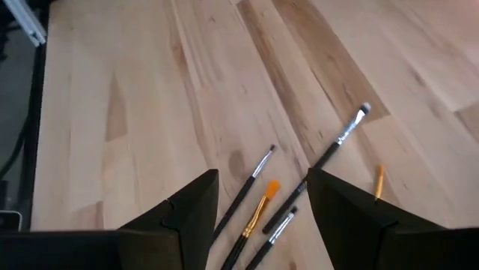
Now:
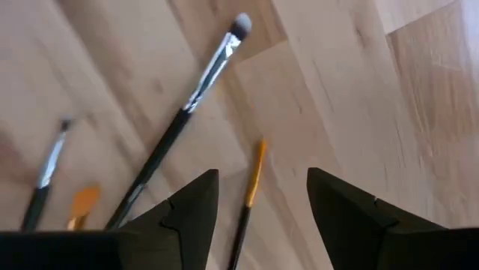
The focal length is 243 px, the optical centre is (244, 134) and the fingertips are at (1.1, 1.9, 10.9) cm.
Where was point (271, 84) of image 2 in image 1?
[384, 135]
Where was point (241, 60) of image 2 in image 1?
[365, 123]
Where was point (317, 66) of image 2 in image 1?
[411, 128]
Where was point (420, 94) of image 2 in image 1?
out of view
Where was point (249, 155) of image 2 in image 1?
[373, 174]
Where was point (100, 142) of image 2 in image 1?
[286, 160]
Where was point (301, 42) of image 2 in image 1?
[399, 115]
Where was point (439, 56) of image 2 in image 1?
out of view
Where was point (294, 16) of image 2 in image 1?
[393, 104]
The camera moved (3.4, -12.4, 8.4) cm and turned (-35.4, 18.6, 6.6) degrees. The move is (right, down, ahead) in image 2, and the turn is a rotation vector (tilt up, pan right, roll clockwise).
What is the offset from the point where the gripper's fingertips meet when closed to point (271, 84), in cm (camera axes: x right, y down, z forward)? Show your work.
In image 1: (384, 135)
Lens distortion: small
Without the rotation = (384, 135) rotated by (35.4, -18.6, -6.6) degrees = (300, -41)
Parallax in y = -41 − 84 = -125 px
Pixels from centre = -41 − 134 = -175 px
Depth = (focal length × move down − pixels from centre × move ahead) ÷ parallax = (243 × (-12.4) − (-175) × 8.4) ÷ (-125) = (-3013.2 − (-1470)) ÷ (-125) = -1543.2 ÷ (-125) = 12.3 cm
Right of the camera = (x − centre x) × depth ÷ focal length = (271 − 244) × 12.3 ÷ 243 = 1.4 cm
Down from the camera = (y − centre y) × depth ÷ focal length = (84 − 134) × 12.3 ÷ 243 = -2.5 cm
Offset = (right, down, depth) − fingertips = (1.4, -2.5, 12.3) − (1.1, 1.9, 10.9) = (0.3, -4.4, 1.4) cm
Would the fingertips close on that exact spot? no
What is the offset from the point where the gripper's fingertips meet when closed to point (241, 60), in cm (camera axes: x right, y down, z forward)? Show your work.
In image 1: (365, 123)
Lens distortion: small
Without the rotation = (365, 123) rotated by (35.4, -18.6, -6.6) degrees = (282, -58)
Parallax in y = -58 − 60 = -118 px
Pixels from centre = -58 − 134 = -192 px
Depth = (focal length × move down − pixels from centre × move ahead) ÷ parallax = (243 × (-12.4) − (-192) × 8.4) ÷ (-118) = (-3013.2 − (-1612.8)) ÷ (-118) = -1400.4 ÷ (-118) = 11.9 cm
Right of the camera = (x − centre x) × depth ÷ focal length = (241 − 244) × 11.9 ÷ 243 = -0.1 cm
Down from the camera = (y − centre y) × depth ÷ focal length = (60 − 134) × 11.9 ÷ 243 = -3.6 cm
Offset = (right, down, depth) − fingertips = (-0.1, -3.6, 11.9) − (1.1, 1.9, 10.9) = (-1.2, -5.5, 1.0) cm
Would the fingertips close on that exact spot? no
